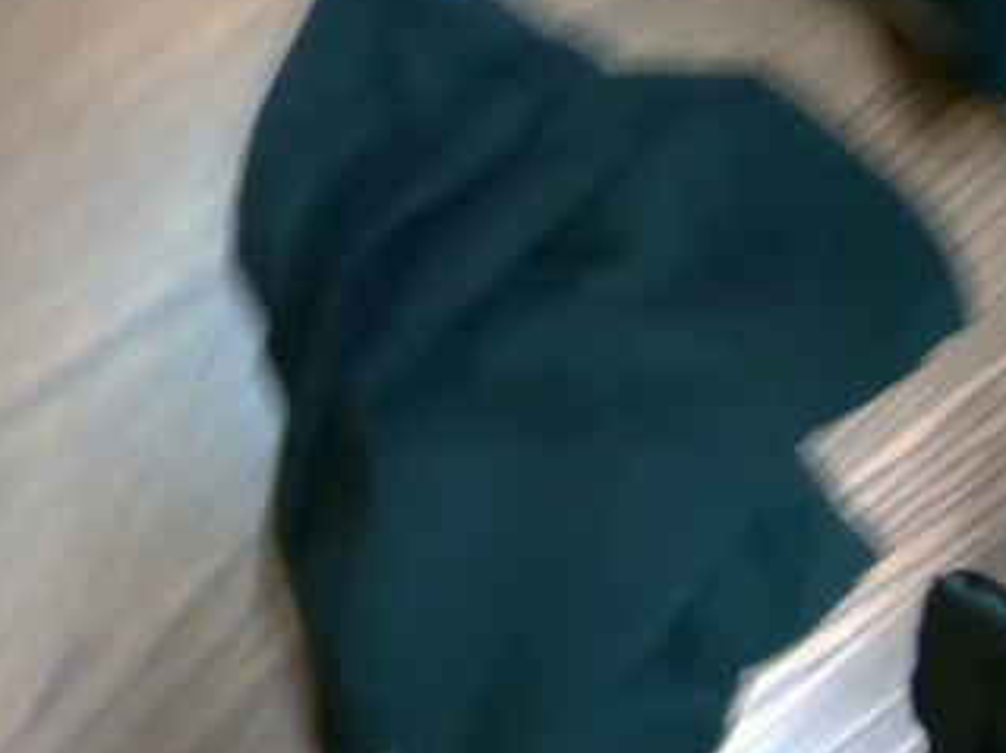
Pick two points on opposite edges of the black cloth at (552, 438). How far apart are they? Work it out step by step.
Actual size ≈ 24.7 cm
Opposite edges: (268, 322), (866, 566)
Size in the image = √((866 - 268)² + (566 - 322)²) = 646 px
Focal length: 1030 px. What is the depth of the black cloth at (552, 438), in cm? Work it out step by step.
Distance from the camera = focal length × actual size / size in the image = 1030 × 24.7 / 646 = 39.4 cm
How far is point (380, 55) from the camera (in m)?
0.432
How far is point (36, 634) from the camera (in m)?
0.364
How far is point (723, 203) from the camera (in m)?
0.414
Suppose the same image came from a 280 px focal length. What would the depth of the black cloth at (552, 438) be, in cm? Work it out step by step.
Distance from the camera = focal length × actual size / size in the image = 280 × 24.7 / 646 = 10.7 cm
